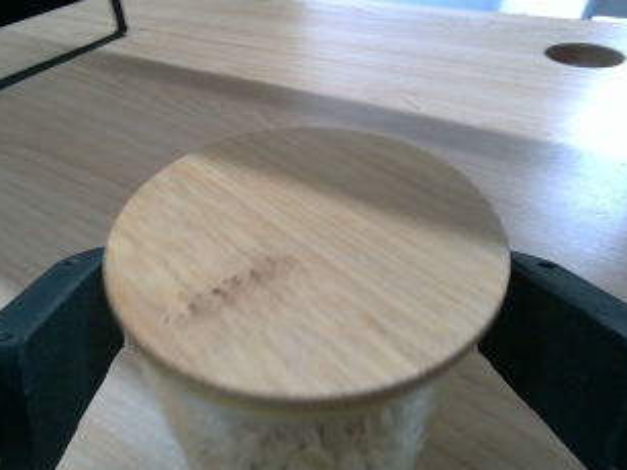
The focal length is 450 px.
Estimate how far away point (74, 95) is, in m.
0.336
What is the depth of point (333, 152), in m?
0.095
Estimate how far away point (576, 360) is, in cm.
7.1
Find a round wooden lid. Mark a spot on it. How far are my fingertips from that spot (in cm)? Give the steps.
Where the fingertips would meet: pixel (295, 270), depth ≈ 11.2 cm
Round wooden lid: pixel (307, 258), depth ≈ 7.2 cm
Forward = object depth − fingertip depth = 7.2 − 11.2 = -4.0 cm
Right of the fingertips ≈ -0.1 cm
Down from the fingertips ≈ -0.4 cm
Total distance = √(forward² + right² + down²) = √((-4.0)² + (-0.1)² + (-0.4)²) = 4.0 cm
